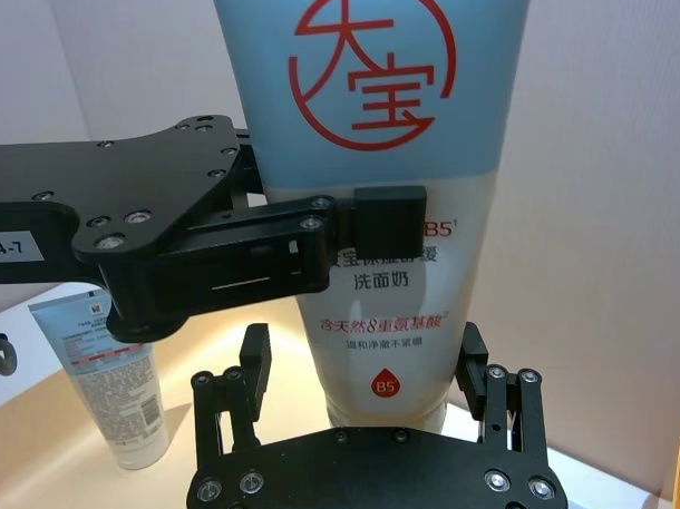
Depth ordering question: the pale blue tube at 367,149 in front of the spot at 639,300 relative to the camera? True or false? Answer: True.
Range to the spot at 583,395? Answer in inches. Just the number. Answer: 14.0
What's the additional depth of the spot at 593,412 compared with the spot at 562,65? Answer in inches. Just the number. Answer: 3.5
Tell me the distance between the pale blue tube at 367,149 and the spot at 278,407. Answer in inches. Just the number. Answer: 15.4
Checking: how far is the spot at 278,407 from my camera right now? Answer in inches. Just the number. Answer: 17.5
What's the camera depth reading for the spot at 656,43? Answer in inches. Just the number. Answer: 9.4
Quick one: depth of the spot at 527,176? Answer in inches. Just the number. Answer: 12.2
